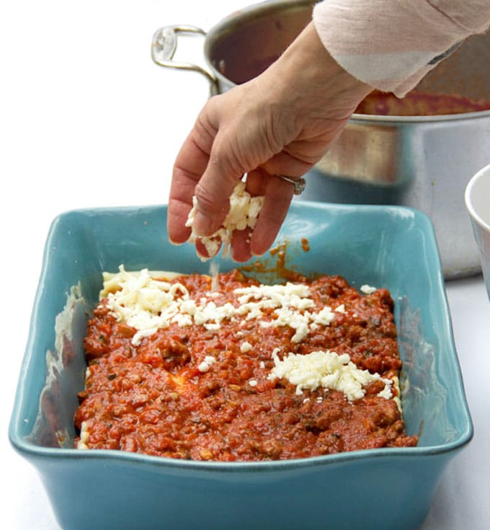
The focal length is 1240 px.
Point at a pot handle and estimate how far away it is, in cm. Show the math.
Pixel: (170, 47)
Opposite edges: (156, 31), (218, 90)
Size in the image = √((218 - 156)² + (90 - 31)²) = 86 px
Physical size ≈ 7.5 cm
Depth = focal length × physical size / size in the image = 1240 × 7.5 / 86 = 108.1 cm
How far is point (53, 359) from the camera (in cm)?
88.6
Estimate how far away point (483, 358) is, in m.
0.988
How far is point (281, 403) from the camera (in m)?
0.886
